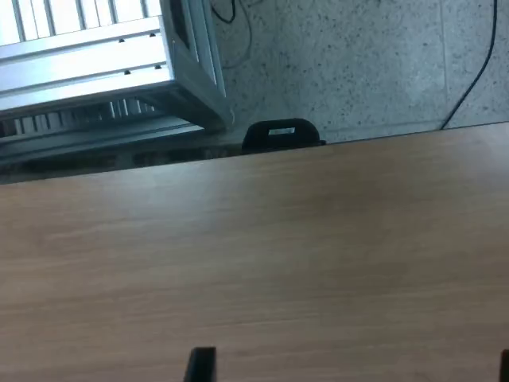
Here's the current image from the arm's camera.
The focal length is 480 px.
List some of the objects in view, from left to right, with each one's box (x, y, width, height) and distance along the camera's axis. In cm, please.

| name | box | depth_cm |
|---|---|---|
| metal radiator | [0, 0, 233, 165] | 44.8 |
| black plastic part | [242, 119, 84, 35] | 83.5 |

